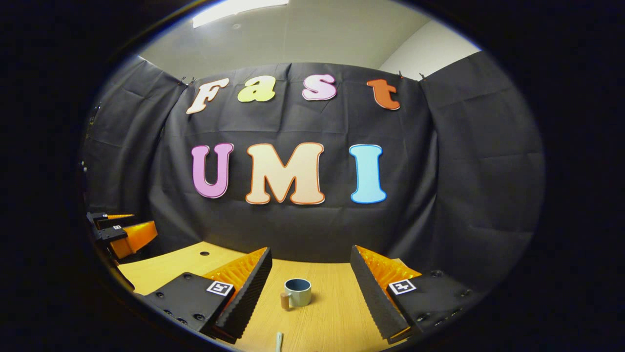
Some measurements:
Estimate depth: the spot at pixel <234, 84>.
About 26.7 in.
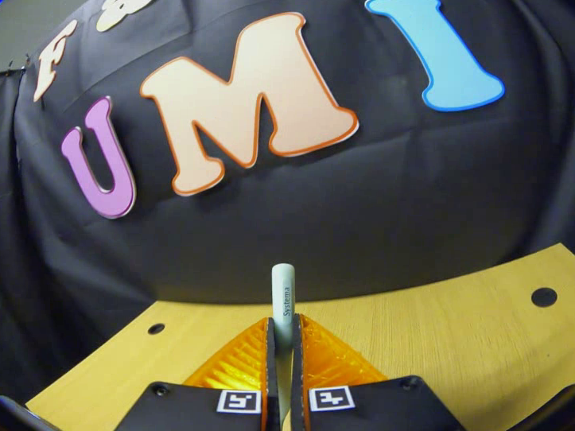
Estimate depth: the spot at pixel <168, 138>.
About 17.1 in.
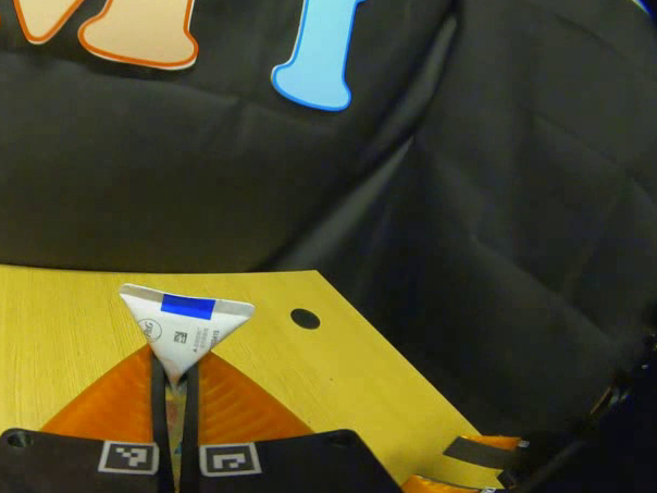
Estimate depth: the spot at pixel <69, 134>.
About 11.1 in.
